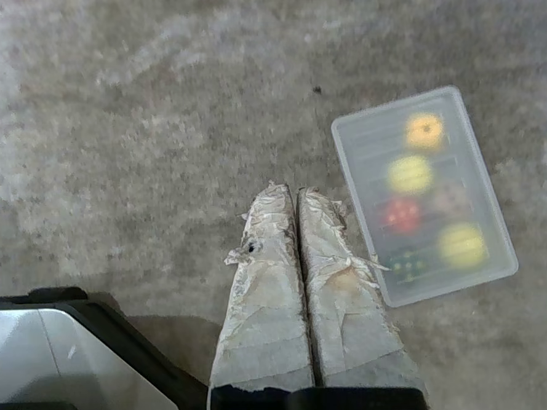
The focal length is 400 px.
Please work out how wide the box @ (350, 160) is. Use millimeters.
Maybe 188 mm.
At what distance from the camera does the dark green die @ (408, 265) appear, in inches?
Approximately 22.1 in.
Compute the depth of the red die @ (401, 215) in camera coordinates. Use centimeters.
Roughly 56.7 cm from the viewpoint.
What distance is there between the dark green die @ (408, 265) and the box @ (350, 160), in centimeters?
Best guess: 17.2 cm.
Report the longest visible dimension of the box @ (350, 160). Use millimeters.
Best guess, 277 mm.
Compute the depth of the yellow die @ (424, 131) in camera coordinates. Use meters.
It's roughly 0.566 m from the lens.
